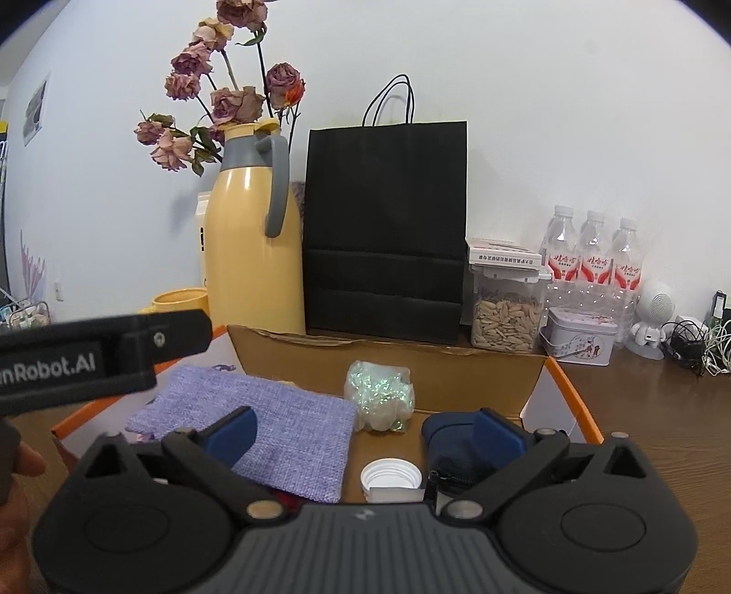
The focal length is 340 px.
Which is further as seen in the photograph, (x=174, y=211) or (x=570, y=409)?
(x=174, y=211)

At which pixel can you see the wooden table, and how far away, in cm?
(639, 411), 29.8 cm

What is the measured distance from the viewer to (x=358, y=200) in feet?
1.595

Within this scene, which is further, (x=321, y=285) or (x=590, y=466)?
(x=321, y=285)

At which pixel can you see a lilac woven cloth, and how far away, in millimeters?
[274, 425], 212 millimeters

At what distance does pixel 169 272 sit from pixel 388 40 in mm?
754

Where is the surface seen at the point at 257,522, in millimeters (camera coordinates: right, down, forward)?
(-20, 35, 52)

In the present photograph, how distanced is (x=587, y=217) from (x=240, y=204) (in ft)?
1.750

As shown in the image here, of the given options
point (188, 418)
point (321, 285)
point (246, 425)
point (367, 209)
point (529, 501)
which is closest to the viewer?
point (529, 501)

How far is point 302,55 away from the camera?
51.5 cm

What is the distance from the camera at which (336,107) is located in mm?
538

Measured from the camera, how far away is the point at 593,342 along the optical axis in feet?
1.359

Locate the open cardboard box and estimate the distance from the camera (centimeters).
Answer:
(457, 388), 30.6 centimeters

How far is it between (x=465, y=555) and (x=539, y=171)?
0.598 m

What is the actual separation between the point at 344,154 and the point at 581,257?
0.412m

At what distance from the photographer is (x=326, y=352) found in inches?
12.84

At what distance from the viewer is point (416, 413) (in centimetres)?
31.9

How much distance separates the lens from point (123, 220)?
2.585 feet

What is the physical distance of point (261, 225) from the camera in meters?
0.390

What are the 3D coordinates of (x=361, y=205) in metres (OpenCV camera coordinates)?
(-0.008, -0.186, 0.487)
